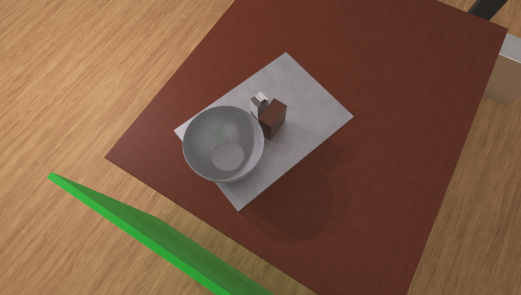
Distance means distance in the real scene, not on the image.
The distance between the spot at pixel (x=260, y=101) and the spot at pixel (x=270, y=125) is 9 cm.
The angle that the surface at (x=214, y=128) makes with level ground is 54°.
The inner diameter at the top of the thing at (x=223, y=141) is 25 cm.
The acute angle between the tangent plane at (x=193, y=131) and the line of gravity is 14°.
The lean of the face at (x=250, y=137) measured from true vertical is 37°.
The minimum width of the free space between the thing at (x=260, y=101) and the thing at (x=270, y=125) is 1 cm.
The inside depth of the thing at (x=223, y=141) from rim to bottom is 13 cm.
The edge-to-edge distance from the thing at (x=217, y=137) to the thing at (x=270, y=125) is 1 cm.
